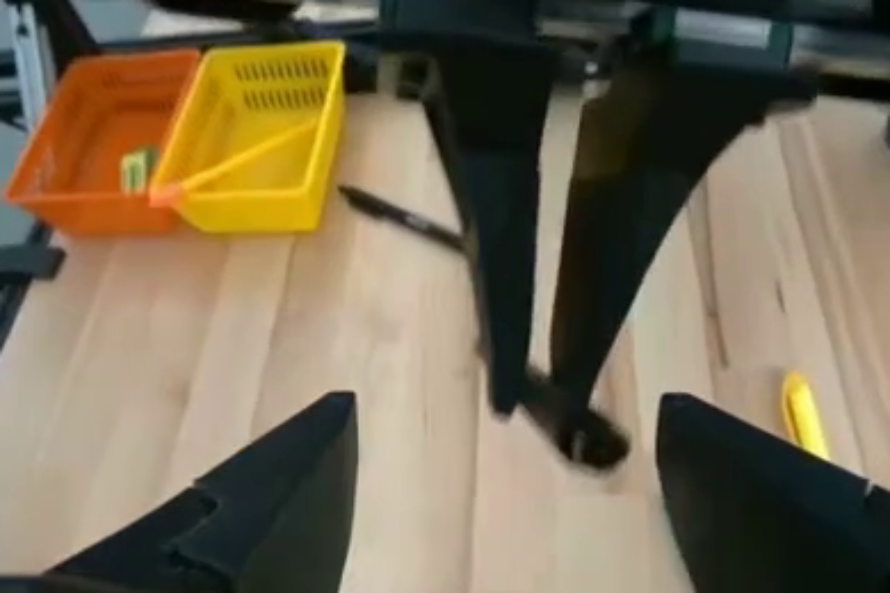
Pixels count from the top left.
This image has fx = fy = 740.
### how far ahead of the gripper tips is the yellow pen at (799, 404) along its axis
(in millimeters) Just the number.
262

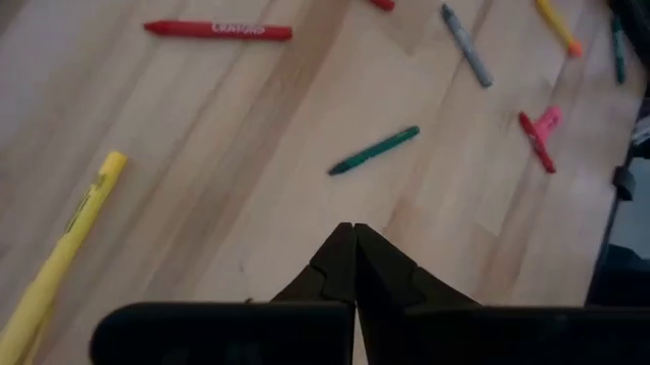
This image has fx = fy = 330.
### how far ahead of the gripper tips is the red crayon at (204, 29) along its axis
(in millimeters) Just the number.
116

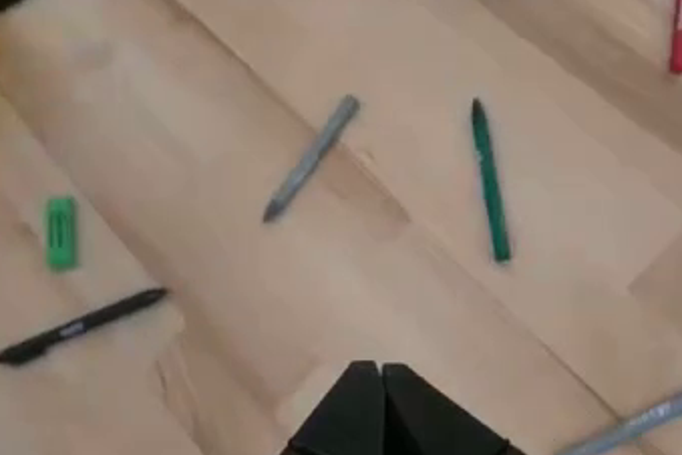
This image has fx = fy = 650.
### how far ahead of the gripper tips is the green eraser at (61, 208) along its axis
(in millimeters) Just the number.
338

